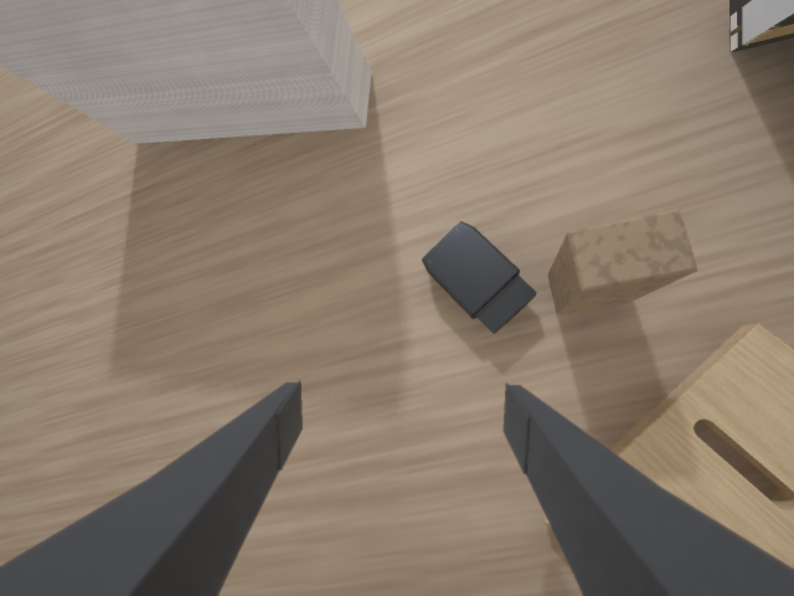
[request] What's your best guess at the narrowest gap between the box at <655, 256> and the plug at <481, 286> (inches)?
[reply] Roughly 0.3 inches
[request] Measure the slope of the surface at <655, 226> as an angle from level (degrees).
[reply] Roughly 0°
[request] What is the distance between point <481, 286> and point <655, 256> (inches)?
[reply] Roughly 2.6 inches
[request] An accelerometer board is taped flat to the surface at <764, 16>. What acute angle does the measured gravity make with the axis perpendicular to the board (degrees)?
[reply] Roughly 90°
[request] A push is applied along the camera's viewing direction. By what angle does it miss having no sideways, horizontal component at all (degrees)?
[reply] Roughly 18°
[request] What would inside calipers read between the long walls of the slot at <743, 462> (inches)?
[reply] Roughly 0.3 inches
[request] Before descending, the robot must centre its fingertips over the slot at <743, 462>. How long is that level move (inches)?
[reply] Roughly 4.3 inches
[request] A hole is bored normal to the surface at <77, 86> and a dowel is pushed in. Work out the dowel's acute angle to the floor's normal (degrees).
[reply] Roughly 90°
